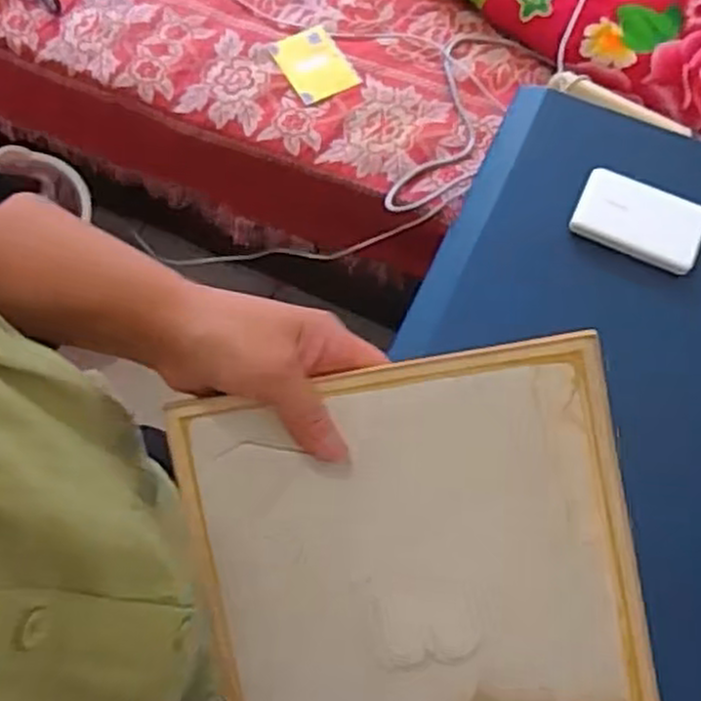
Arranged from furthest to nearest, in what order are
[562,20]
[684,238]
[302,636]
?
1. [562,20]
2. [684,238]
3. [302,636]

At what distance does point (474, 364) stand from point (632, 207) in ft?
1.344

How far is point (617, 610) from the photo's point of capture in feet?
1.261

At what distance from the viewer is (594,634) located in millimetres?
381

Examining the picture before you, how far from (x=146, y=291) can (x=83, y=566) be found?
0.132 meters

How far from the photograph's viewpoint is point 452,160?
1.076 m

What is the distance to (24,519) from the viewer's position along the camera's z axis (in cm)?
25.0

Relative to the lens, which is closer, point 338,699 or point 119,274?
point 119,274

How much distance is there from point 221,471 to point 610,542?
190 millimetres

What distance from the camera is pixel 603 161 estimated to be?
712 millimetres

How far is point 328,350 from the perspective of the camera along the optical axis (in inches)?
14.63

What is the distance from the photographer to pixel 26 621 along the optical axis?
0.262 meters

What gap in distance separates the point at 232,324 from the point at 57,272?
0.090m

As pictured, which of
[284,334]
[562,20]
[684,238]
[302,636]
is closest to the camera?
[284,334]

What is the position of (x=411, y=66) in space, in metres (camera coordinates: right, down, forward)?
(0.095, -0.448, 1.171)

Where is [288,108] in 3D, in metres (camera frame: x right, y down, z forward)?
(-0.094, -0.366, 1.122)

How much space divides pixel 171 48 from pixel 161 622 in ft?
3.490

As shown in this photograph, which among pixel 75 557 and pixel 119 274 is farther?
pixel 119 274

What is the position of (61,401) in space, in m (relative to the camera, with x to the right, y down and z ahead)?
(-0.117, 0.019, 0.312)

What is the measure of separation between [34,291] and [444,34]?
1.025 metres

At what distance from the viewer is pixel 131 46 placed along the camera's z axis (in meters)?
1.189

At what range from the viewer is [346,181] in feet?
3.581
